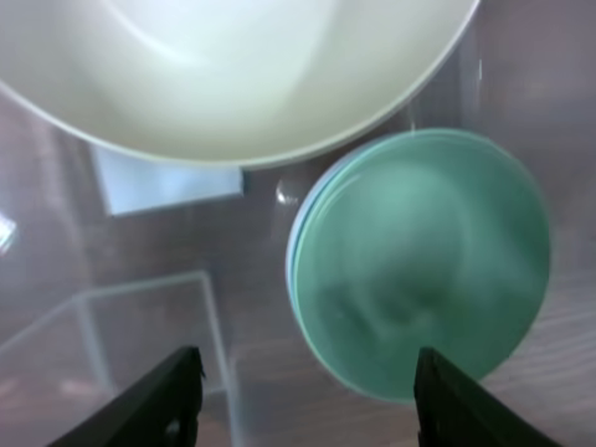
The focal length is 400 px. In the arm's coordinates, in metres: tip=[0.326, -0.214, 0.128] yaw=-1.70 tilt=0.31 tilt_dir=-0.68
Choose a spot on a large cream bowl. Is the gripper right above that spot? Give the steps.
Large cream bowl: at (199, 75)
Spot straight below the gripper: (269, 238)
Error right in the picture: about -0.033 m
Error up in the picture: about 0.083 m
Picture right, in the arm's axes = (cos(yaw), sin(yaw)) = (cos(-1.70), sin(-1.70)) = (-0.129, -0.992)
Picture up, in the arm's axes = (-sin(yaw), cos(yaw)) = (0.992, -0.129)
Move = error right * picture right + error up * picture up = -0.033 * (-0.129, -0.992) + 0.083 * (0.992, -0.129) = (0.087, 0.022) m
New position = tip + move = (0.326, -0.214) + (0.087, 0.022) = (0.413, -0.192) m
Distance to move = sqrt(0.087^2 + 0.022^2) = 0.090 m
Lined up (within 0.02 m)? 0.090 >= 0.02, so no
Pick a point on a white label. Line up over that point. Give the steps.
White label: at (168, 186)
Spot straight below the gripper: (269, 238)
Error right in the picture: about -0.053 m
Error up in the picture: about 0.030 m
Picture right, in the arm's axes = (cos(yaw), sin(yaw)) = (cos(-1.70), sin(-1.70)) = (-0.129, -0.992)
Picture up, in the arm's axes = (-sin(yaw), cos(yaw)) = (0.992, -0.129)
Move = error right * picture right + error up * picture up = -0.053 * (-0.129, -0.992) + 0.030 * (0.992, -0.129) = (0.037, 0.049) m
New position = tip + move = (0.326, -0.214) + (0.037, 0.049) = (0.363, -0.165) m
Distance to move = sqrt(0.037^2 + 0.049^2) = 0.061 m
Lined up before the move (within 0.02 m)? 0.061 >= 0.02, so no
